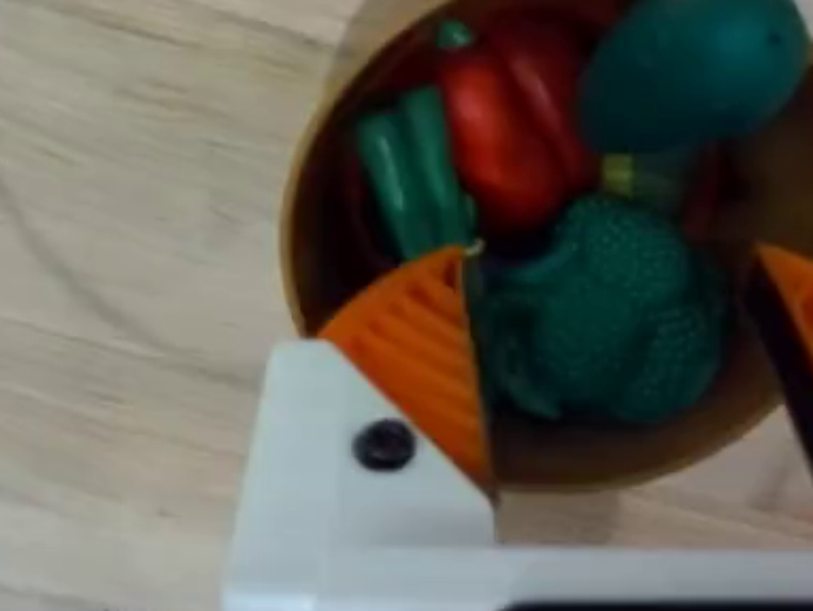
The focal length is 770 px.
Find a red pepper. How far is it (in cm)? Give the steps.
Location: (526, 162)
Opposite edges: (504, 22), (533, 229)
Span in the image = sqrt((533 - 504)^2 + (229 - 22)^2) = 209 px
True span: about 5.3 cm
Depth = focal length * true span / span in the image = 770 * 5.3 / 209 = 19.5 cm
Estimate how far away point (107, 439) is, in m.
0.31
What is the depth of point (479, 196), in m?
0.20
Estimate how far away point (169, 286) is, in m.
0.29
